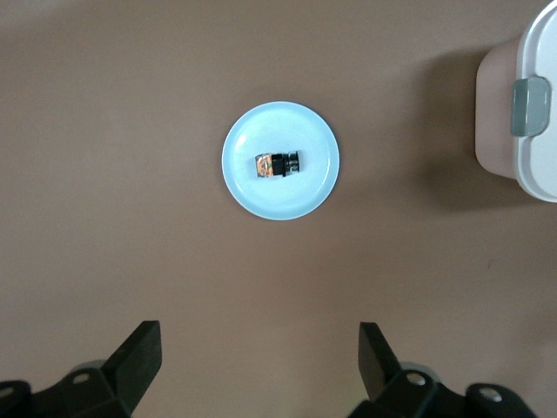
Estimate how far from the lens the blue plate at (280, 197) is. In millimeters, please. About 560 mm.
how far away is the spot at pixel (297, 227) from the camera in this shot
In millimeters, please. It's about 576 mm away.
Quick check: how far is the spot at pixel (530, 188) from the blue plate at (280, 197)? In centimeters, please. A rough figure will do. Around 34 cm.
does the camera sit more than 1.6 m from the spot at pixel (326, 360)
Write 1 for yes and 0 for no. 0
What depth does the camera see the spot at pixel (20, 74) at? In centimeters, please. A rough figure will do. 52 cm, roughly.
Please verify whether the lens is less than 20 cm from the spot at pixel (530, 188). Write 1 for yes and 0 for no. 0
